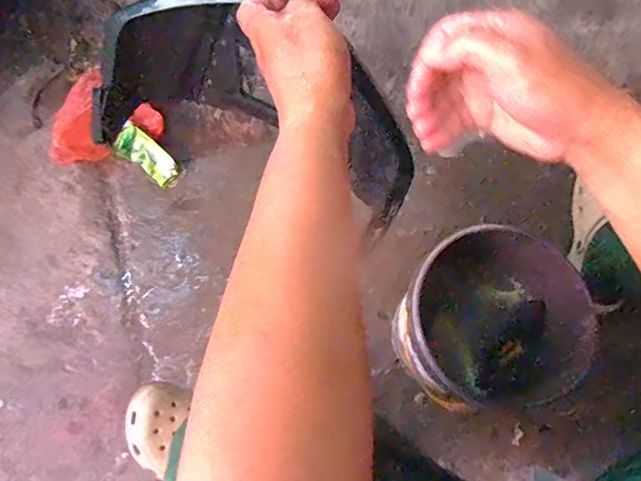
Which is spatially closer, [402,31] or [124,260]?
[124,260]

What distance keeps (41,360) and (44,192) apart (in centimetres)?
30.4

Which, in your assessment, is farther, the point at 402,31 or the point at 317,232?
the point at 402,31

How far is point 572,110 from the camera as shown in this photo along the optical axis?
10.74 inches

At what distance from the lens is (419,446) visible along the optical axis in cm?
75.4

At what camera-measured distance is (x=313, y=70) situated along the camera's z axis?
0.950 ft

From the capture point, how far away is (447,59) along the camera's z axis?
0.955 feet

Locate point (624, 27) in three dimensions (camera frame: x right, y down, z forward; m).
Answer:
(0.663, -0.464, 1.012)

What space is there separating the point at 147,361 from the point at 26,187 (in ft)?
1.325

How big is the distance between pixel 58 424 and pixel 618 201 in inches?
31.45

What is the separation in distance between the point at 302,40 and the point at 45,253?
0.724 meters

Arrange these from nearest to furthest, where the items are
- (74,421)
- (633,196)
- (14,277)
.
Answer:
(633,196), (74,421), (14,277)

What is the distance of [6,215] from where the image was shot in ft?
2.764

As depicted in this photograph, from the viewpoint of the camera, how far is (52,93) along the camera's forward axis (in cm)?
92.1

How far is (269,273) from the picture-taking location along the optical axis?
231 mm

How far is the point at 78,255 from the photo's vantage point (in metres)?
0.823

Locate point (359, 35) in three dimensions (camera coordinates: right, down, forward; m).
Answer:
(0.086, -0.453, 1.030)

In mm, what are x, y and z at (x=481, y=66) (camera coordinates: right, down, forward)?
(97, -105, 281)

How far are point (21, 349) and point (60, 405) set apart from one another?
4.62 inches

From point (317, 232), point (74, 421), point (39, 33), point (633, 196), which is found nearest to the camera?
point (317, 232)

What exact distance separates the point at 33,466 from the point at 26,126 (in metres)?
0.605

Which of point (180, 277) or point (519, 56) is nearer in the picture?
point (519, 56)

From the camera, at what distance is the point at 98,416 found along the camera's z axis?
0.738 metres
